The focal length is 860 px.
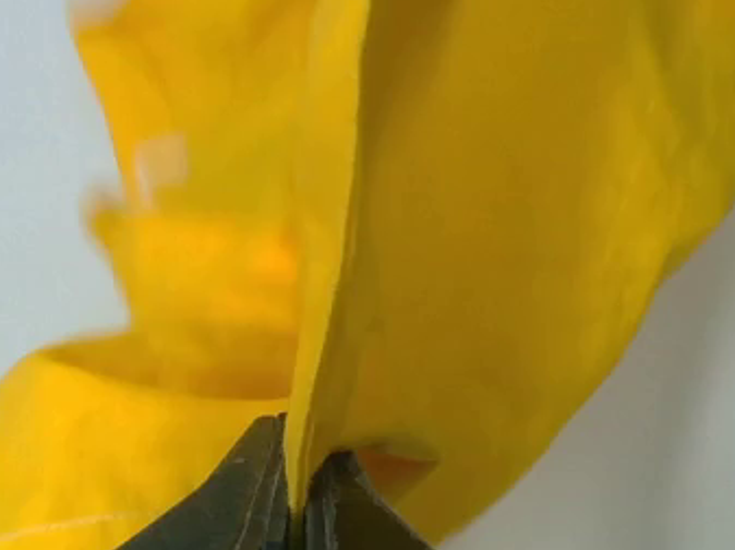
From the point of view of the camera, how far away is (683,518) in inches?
14.02

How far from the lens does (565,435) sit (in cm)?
38.3

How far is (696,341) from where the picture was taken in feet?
1.274

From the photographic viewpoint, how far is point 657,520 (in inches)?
14.12

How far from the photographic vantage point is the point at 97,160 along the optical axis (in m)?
0.523

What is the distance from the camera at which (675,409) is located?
37.7 centimetres

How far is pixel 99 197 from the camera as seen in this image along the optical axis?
0.508 meters

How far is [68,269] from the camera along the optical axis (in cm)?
49.1

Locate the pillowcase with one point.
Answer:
[563, 94]

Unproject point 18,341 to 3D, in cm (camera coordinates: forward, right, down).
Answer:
(47.8, -20.0, 3.8)
